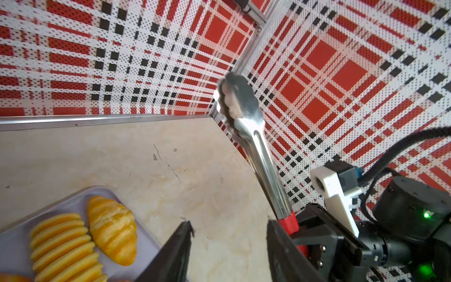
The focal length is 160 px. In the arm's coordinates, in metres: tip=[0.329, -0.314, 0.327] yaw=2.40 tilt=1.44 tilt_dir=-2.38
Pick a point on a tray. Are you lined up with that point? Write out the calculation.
Tray: pixel (148, 251)
Spot straight below the gripper: below the picture
Gap right in the picture ≈ -0.009 m
Gap up in the picture ≈ 0.097 m
Picture right, in the arm's axes = (cos(yaw), sin(yaw)) = (cos(2.40), sin(2.40)) = (-0.737, 0.675)
Picture up, in the arm's axes = (-sin(yaw), cos(yaw)) = (-0.675, -0.737)
Move = gap right × picture right + gap up × picture up = -0.009 × (-0.737, 0.675) + 0.097 × (-0.675, -0.737) = (-0.059, -0.078) m
New position = tip + move = (0.329, -0.314) + (-0.059, -0.078) = (0.270, -0.392) m
Distance to move = √((-0.059)² + (-0.078)²) = 0.098 m
Lined up (within 0.02 m)? 0.098 ≥ 0.02, so no
